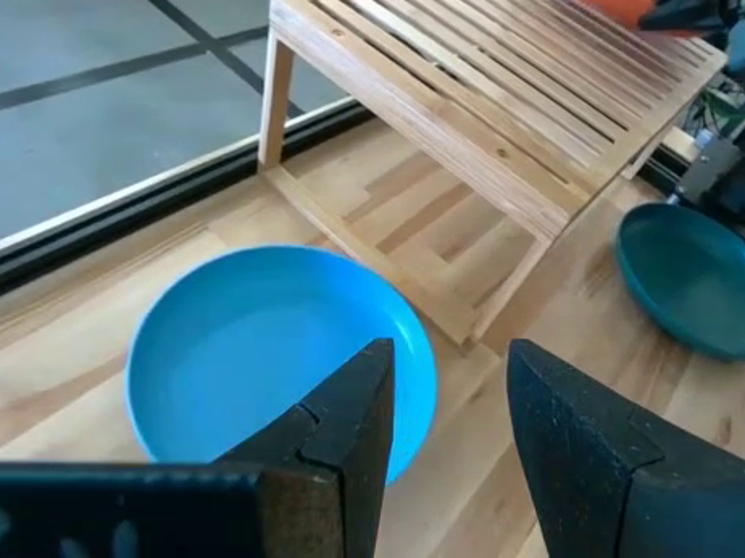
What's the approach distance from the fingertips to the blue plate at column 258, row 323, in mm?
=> about 250 millimetres
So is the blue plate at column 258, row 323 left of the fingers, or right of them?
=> left
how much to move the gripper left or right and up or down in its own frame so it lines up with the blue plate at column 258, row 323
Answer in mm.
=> 123 millimetres to the left, then 111 millimetres down
